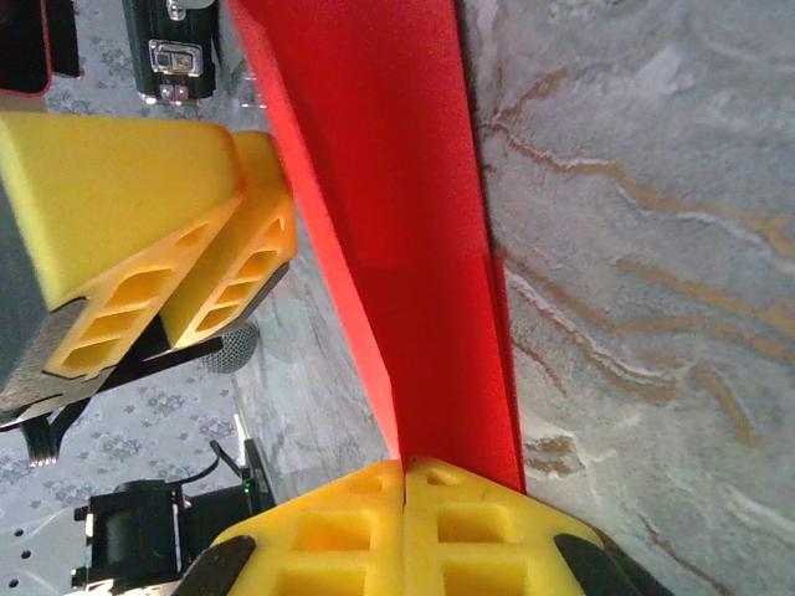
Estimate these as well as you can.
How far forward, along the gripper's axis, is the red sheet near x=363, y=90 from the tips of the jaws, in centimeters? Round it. 3 cm
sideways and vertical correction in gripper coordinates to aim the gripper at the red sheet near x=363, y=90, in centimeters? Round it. 1 cm to the left and 7 cm up
